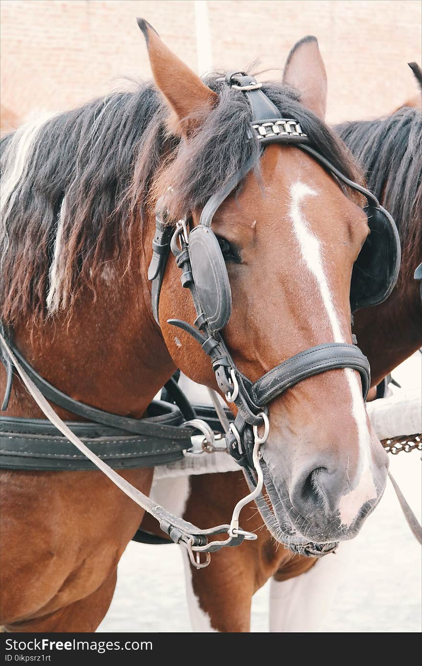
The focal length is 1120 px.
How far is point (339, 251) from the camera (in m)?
1.41
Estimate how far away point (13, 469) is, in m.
1.68
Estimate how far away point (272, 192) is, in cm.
142.3
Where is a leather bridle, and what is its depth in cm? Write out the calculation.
Position in the image: (204, 326)
Edge pixels: (230, 73), (252, 467)
Apparent size = √((252 - 230)² + (467 - 73)²) = 395 px
Physical size ≈ 50.0 cm
Depth = focal length · physical size / apparent size = 1120 · 50.0 / 395 = 141.8 cm
